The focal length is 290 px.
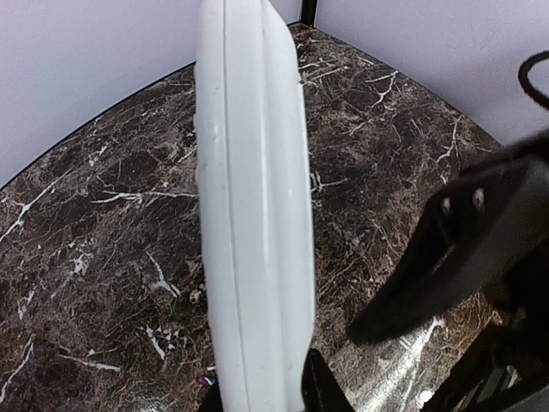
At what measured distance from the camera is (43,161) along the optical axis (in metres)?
0.40

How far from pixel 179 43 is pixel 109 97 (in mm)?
179

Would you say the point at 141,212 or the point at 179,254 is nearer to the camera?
the point at 179,254

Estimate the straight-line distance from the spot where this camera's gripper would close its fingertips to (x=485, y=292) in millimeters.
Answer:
111

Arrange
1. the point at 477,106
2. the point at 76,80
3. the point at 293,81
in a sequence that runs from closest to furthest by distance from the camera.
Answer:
the point at 293,81 → the point at 76,80 → the point at 477,106

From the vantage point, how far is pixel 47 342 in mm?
263

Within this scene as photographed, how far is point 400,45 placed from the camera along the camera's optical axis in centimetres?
60.1

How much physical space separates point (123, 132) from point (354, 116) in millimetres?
393

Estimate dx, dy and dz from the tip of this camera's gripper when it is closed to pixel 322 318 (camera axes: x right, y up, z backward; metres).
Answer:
(0.058, -0.068, -0.211)

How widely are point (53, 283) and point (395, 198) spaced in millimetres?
478

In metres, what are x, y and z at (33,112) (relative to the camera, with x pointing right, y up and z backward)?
(-0.401, 0.163, -0.374)

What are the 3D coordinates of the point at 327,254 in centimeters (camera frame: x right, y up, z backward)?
(7.1, -5.6, -34.4)

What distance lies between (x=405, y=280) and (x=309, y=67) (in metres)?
0.56

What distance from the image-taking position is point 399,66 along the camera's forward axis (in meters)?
0.64

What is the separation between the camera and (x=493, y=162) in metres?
0.09

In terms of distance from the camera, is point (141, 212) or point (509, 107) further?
point (509, 107)

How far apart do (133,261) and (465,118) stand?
661 millimetres

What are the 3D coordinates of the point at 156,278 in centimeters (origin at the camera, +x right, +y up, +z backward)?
(-12.9, -8.3, -31.9)

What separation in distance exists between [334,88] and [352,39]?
31.3 cm

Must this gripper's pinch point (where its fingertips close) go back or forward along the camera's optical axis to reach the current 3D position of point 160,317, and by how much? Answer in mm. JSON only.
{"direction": "forward", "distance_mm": 203}

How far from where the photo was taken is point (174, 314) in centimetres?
29.9

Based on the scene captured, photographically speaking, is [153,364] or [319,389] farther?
[153,364]

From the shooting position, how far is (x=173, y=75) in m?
0.52

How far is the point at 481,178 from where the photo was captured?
0.09 metres

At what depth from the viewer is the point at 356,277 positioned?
1.083 feet

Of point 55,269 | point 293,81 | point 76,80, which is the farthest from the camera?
point 76,80

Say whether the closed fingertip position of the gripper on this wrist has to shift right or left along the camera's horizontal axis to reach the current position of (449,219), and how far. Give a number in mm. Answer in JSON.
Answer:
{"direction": "right", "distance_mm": 72}
